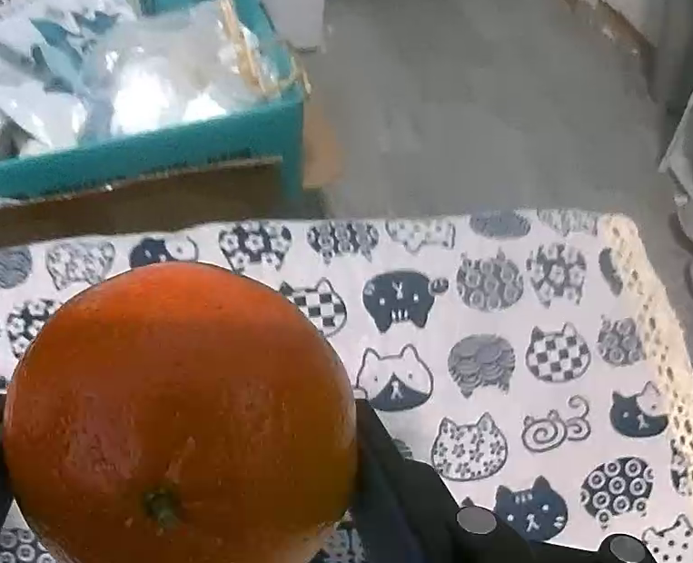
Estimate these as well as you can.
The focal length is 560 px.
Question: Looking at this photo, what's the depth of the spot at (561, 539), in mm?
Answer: roughly 253 millimetres

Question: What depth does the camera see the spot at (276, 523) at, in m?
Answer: roughly 0.090 metres

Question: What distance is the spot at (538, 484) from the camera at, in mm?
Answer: roughly 273 millimetres

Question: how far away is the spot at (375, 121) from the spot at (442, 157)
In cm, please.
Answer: roughly 14.5 centimetres

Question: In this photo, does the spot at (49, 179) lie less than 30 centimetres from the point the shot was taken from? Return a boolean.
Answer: false

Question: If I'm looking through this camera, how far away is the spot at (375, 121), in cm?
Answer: roughly 101.4 centimetres

